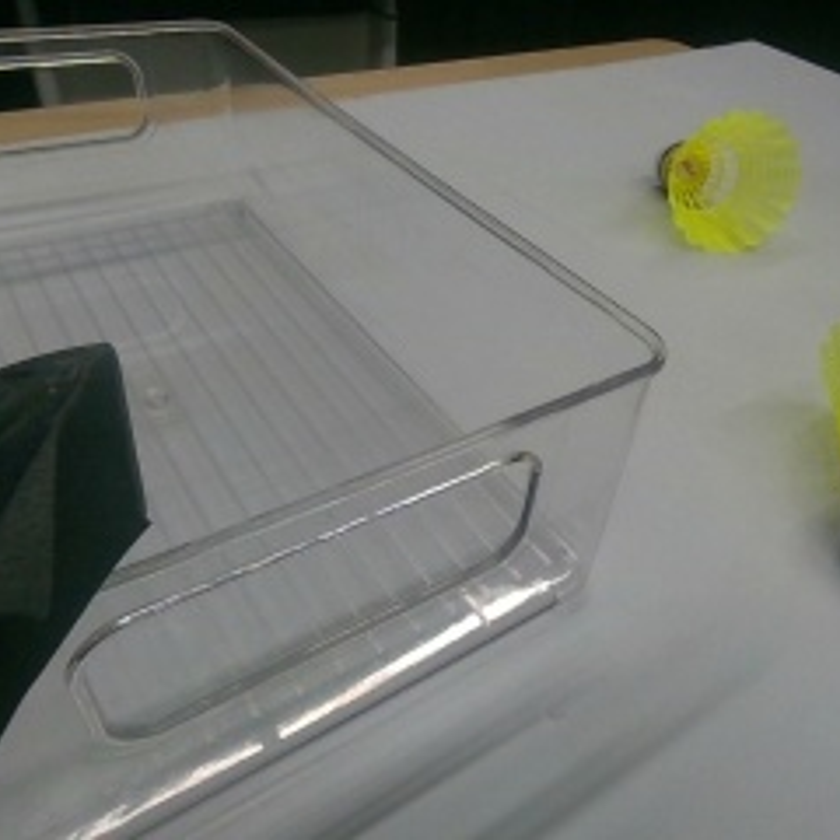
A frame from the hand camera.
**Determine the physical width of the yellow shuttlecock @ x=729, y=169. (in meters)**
0.065 meters

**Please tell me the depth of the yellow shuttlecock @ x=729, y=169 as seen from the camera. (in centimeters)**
36.6 centimeters

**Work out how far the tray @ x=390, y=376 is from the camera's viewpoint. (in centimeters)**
26.3 centimeters

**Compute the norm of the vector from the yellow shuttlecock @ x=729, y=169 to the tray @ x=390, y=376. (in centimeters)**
21.2 centimeters

